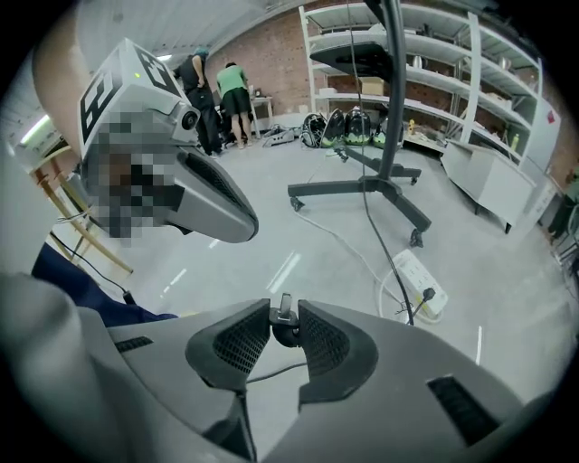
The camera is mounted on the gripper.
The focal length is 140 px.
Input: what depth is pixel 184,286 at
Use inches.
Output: 16.6 inches
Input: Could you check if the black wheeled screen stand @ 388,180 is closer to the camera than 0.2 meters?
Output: No
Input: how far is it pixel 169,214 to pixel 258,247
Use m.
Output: 0.435 meters
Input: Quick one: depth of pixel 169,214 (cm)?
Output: 8.2 centimeters
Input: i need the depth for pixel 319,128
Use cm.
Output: 124.9 centimeters
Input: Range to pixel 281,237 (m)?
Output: 0.531 meters
